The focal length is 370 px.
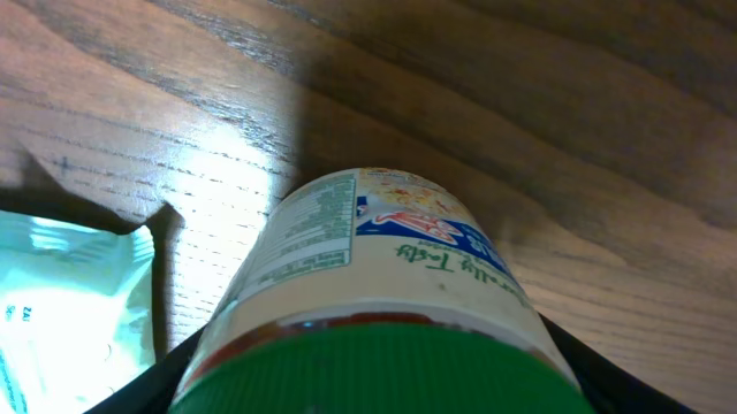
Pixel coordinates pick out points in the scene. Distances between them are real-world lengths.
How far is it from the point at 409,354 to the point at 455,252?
0.027m

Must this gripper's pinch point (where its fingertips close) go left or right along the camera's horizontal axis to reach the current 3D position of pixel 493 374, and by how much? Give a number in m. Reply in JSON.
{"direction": "right", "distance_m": 0.018}

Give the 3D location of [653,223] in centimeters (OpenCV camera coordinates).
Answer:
(8.5, 0.5, 10.9)

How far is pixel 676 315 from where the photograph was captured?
0.123 m

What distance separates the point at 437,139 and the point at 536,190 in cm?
3.2

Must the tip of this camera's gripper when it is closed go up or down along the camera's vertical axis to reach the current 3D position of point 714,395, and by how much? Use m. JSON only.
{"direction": "down", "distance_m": 0.036}

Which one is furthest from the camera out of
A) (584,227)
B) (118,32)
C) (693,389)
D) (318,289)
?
(693,389)

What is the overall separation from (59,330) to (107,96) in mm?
61

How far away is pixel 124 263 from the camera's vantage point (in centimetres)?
10.0

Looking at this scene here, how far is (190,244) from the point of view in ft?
0.358

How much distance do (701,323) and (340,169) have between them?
13.2 centimetres

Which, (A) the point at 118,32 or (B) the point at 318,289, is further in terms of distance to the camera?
(A) the point at 118,32

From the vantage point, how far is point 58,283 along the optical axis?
0.093 meters

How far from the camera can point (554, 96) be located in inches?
3.71

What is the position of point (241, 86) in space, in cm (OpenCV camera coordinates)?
(-3.1, -2.9, 9.2)

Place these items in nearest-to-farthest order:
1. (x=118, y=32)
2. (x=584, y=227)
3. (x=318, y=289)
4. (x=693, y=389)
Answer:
(x=318, y=289) < (x=118, y=32) < (x=584, y=227) < (x=693, y=389)

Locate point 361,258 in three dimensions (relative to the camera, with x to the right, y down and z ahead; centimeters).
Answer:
(-0.1, 0.9, 6.7)

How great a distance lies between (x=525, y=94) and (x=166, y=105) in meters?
0.091

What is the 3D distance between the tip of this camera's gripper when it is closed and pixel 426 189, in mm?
42

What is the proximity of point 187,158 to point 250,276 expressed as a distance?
4.4 cm

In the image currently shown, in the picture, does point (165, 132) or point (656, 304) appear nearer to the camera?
point (165, 132)

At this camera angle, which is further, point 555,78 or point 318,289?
point 555,78

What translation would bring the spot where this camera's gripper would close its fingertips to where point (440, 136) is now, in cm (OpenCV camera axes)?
(2.0, -5.3, 0.3)

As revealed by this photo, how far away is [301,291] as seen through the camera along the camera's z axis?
0.062 metres

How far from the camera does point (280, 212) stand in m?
0.097

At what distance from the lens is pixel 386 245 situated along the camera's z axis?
0.228 ft

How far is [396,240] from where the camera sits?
7.1 cm
